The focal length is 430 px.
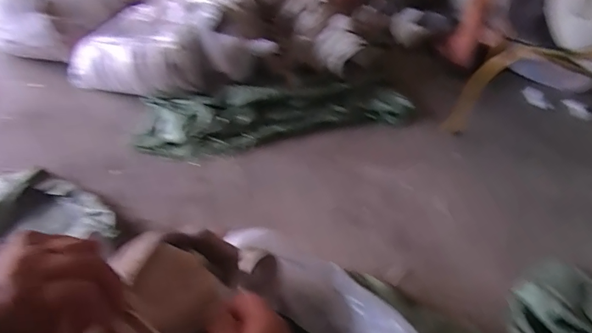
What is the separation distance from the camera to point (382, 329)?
723mm

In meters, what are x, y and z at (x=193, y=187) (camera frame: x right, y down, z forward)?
(-0.249, 0.050, 1.052)

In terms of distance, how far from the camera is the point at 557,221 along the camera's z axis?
116.0 cm

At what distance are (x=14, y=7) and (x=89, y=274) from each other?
113.7cm

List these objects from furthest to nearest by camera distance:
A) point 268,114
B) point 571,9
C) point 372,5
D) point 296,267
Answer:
point 372,5 → point 268,114 → point 571,9 → point 296,267

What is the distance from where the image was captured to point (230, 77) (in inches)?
49.81

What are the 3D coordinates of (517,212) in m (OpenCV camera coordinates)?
(0.578, 0.121, 1.128)

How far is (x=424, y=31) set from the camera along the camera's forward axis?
63.04 inches

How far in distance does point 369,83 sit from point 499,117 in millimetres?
476

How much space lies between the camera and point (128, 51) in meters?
1.16

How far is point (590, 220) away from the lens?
1150 millimetres

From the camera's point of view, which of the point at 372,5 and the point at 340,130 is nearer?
the point at 340,130

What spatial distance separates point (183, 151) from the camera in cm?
114.1

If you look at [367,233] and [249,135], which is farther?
[249,135]

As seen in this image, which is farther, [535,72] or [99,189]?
[535,72]

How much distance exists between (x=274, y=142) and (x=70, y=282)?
36.12 inches

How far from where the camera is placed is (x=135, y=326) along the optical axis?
338mm

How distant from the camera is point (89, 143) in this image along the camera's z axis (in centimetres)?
109.7

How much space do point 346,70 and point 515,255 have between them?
70.4cm

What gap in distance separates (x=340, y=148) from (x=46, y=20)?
0.83 metres

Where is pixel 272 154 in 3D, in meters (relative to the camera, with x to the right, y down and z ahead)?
(-0.062, -0.032, 1.124)

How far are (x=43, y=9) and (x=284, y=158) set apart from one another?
2.715 feet

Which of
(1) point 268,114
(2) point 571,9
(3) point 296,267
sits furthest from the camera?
(1) point 268,114
